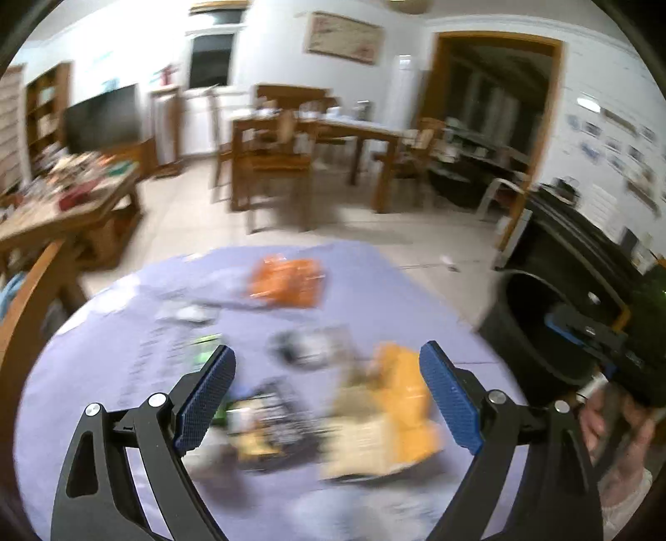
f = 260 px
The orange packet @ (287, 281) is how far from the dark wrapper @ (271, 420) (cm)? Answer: Approx. 15.3 cm.
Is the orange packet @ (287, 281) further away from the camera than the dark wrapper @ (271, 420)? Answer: Yes.
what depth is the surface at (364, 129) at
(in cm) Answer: Approx. 173.4 cm.
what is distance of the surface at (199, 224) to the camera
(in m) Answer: Approx. 1.714 m.
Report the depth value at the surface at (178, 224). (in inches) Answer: Approx. 66.2 in.
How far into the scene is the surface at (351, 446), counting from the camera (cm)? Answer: Approx. 14.5 cm.
